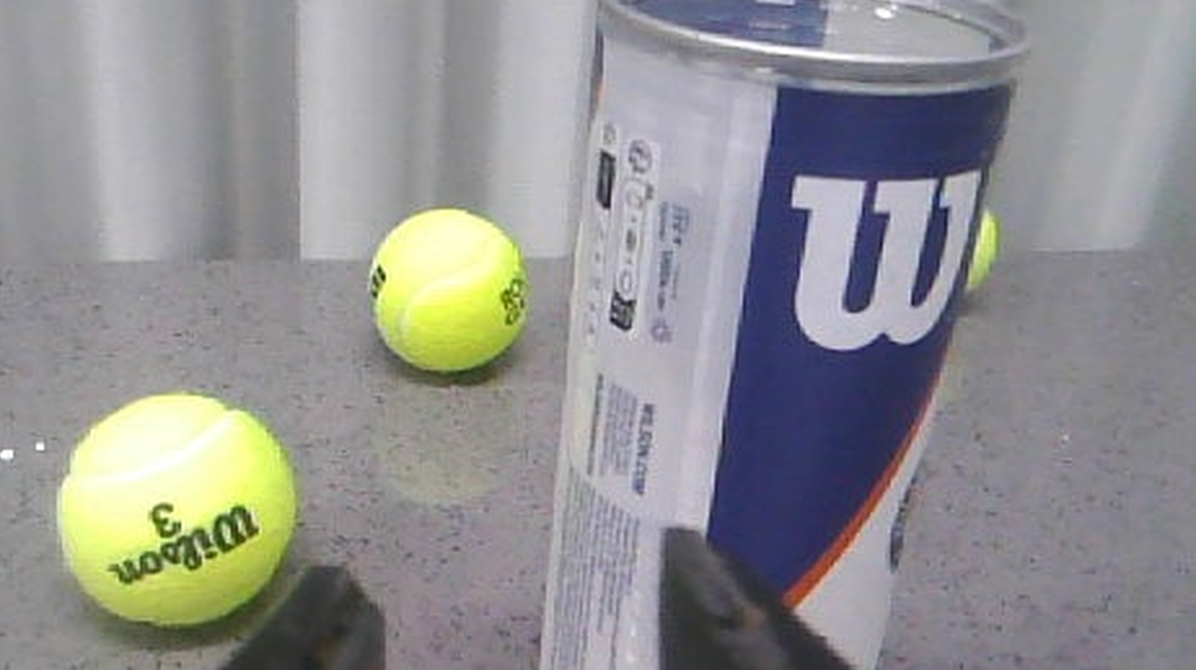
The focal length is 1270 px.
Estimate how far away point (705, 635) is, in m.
0.103
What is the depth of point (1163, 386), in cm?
56.9
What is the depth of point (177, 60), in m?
0.602
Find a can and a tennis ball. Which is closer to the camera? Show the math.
Can: at (798, 117), depth ≈ 19.7 cm
Tennis ball: at (177, 497), depth ≈ 35.2 cm
Depths: 19.7 < 35.2
Answer: can
